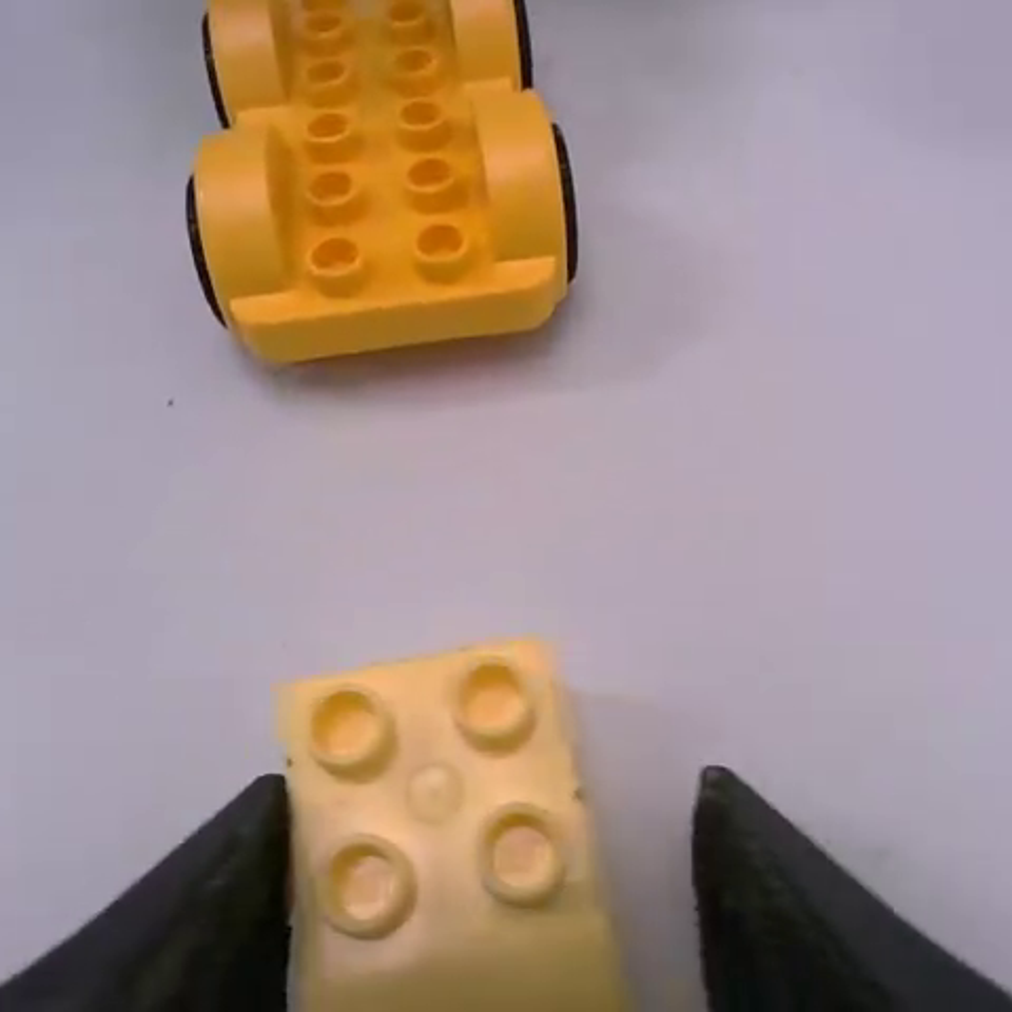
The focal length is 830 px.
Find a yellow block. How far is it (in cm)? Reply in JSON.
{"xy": [443, 852], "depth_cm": 8.6}
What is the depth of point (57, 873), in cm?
10.6
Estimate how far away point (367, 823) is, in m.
0.088
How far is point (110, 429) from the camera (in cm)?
14.1
